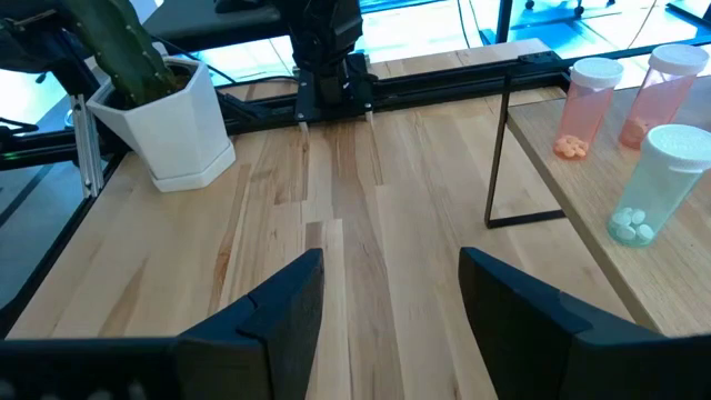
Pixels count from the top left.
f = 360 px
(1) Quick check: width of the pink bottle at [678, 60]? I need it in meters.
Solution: 0.026 meters
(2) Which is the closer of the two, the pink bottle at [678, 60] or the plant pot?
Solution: the pink bottle
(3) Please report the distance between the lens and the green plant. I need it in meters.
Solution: 0.374 meters
